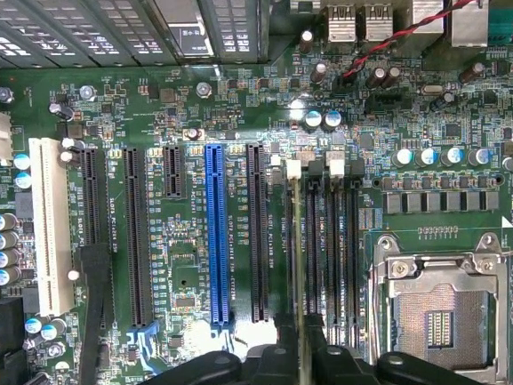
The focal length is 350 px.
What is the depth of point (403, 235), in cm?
18.5
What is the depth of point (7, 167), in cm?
17.8
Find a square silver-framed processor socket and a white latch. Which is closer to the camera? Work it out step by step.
Square silver-framed processor socket: at (441, 324), depth: about 18.6 cm
White latch: at (293, 170), depth: about 16.4 cm
Compare the depths: 16.4 < 18.6
Answer: white latch
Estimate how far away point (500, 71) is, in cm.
18.3
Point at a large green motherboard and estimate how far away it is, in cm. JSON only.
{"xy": [108, 116], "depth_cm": 17.8}
